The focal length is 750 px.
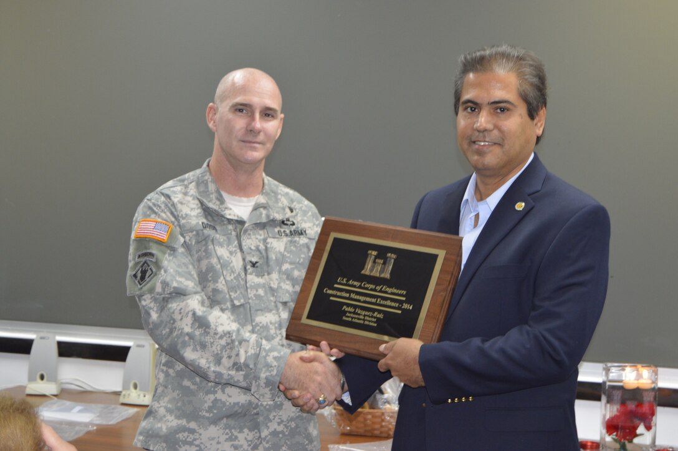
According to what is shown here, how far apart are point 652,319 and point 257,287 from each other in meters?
1.81

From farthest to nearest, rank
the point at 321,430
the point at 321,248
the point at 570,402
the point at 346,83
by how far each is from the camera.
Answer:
the point at 346,83 > the point at 321,430 > the point at 321,248 > the point at 570,402

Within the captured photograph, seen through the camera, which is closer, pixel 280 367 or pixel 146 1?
pixel 280 367

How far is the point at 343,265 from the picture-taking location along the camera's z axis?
7.04 ft

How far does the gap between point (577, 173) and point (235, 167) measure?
1.59 m

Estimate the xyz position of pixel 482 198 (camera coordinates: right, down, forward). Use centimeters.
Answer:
(39, -7, 203)

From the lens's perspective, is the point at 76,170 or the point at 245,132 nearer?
the point at 245,132

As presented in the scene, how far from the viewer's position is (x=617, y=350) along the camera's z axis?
3.24 m

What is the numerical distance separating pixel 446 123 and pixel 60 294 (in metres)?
2.13

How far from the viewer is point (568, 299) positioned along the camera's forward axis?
173cm

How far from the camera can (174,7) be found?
369 centimetres

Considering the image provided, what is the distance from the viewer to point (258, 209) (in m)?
2.46

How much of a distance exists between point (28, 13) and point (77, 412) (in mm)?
2041

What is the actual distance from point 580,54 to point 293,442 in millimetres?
2048

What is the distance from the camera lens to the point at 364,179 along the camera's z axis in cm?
354

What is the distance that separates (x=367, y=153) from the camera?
3521 mm

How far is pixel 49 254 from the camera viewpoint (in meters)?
3.85

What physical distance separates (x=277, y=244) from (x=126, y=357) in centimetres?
161

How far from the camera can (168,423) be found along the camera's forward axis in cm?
229

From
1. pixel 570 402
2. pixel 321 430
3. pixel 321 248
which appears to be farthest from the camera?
pixel 321 430

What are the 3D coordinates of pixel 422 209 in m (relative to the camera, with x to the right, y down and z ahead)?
(0.25, -0.05, 2.21)

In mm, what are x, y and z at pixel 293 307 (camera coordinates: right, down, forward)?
(-148, 264, 2418)

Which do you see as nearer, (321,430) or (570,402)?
(570,402)
